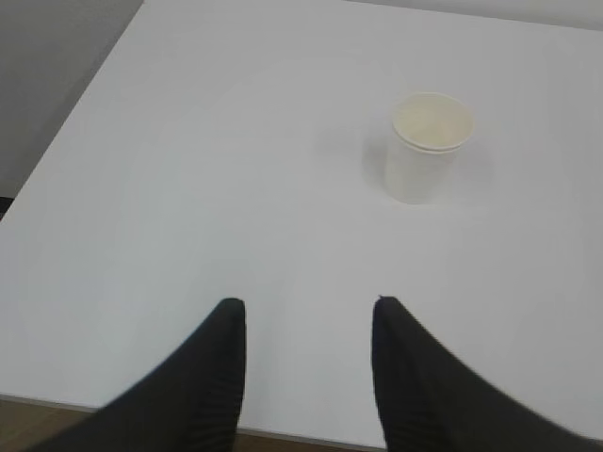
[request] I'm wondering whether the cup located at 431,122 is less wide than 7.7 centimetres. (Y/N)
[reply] Y
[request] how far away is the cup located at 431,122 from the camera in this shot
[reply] roughly 448 millimetres
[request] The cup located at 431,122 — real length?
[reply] roughly 104 millimetres
